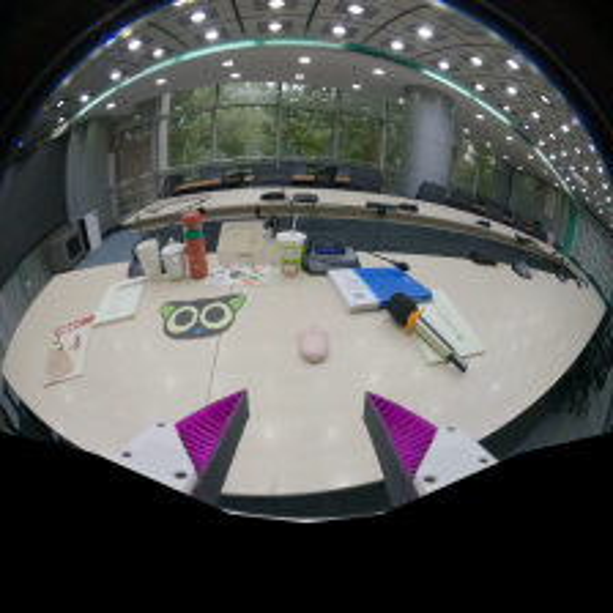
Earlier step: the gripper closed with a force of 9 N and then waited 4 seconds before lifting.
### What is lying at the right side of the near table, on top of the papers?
It is a microphone with a black foam head.

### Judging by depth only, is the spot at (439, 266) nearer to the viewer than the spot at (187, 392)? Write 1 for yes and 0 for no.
0

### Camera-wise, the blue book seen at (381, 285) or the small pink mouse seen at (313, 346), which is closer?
small pink mouse

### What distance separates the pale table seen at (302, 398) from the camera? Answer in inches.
16.3

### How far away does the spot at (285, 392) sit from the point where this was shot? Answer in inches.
16.6

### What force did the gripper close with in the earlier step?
9 N

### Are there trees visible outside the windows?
Yes, there are.

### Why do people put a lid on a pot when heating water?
A lid keeps the heat in, so the water boils sooner.

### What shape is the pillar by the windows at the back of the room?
The pillar is a round cylinder.

